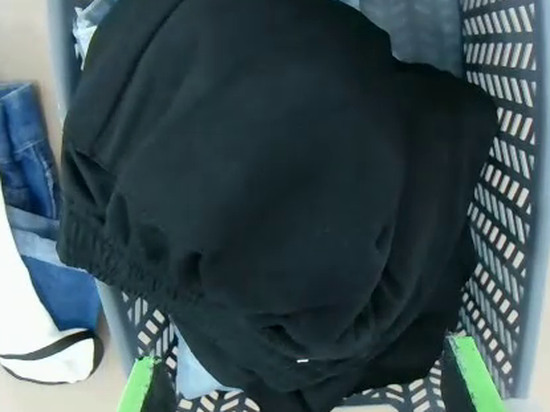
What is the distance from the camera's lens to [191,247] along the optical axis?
0.166 m

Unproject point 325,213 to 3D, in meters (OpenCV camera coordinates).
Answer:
(0.016, 0.003, 0.155)

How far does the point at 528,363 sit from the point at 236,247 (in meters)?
0.175

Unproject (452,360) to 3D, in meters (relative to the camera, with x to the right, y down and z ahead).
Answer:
(0.048, 0.043, 0.121)

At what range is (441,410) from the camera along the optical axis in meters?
0.286

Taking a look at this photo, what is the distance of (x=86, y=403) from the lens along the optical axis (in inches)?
16.80

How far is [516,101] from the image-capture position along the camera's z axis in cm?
21.3

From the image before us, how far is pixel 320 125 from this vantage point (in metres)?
0.156

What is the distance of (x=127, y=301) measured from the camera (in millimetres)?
248

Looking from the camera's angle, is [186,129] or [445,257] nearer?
[186,129]

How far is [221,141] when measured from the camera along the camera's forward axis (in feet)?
0.514

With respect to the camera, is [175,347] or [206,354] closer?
[206,354]

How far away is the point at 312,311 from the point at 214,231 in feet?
0.150

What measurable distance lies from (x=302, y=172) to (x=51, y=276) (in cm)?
27.0

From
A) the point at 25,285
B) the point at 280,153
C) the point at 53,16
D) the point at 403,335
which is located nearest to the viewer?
the point at 280,153

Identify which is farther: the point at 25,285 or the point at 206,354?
the point at 25,285

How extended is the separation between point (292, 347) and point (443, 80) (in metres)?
0.161

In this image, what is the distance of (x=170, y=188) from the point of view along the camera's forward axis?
0.160 metres

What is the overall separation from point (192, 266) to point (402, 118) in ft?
0.312

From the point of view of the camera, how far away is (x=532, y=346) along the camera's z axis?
22.0 cm

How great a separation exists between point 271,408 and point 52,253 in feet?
0.639

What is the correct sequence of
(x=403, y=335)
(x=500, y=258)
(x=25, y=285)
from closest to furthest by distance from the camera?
1. (x=500, y=258)
2. (x=403, y=335)
3. (x=25, y=285)

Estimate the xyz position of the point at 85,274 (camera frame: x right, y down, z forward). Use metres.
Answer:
(-0.145, 0.050, 0.345)
